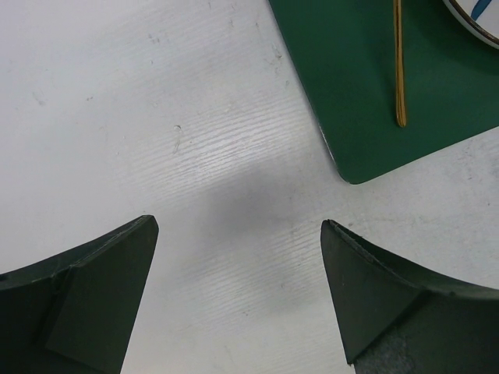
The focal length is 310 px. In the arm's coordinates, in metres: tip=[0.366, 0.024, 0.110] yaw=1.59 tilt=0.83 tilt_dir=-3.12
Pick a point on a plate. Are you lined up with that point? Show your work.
Plate: at (479, 15)
Going straight down, the gripper lands at: (243, 205)
Gap right in the image ≈ 0.173 m
Gap up in the image ≈ 0.145 m
Image right, in the arm's axes = (cos(yaw), sin(yaw)) = (cos(1.59), sin(1.59)) = (-0.019, 1.000)
Image up, in the arm's axes = (-sin(yaw), cos(yaw)) = (-1.000, -0.019)
Move = gap right × image right + gap up × image up = 0.173 × (-0.019, 1.000) + 0.145 × (-1.000, -0.019) = (-0.148, 0.170) m
New position = tip + move = (0.366, 0.024) + (-0.148, 0.170) = (0.218, 0.194) m
Length of the move = √((-0.148)² + 0.170²) = 0.225 m
Lined up (within 0.02 m)? 0.225 ≥ 0.02, so no
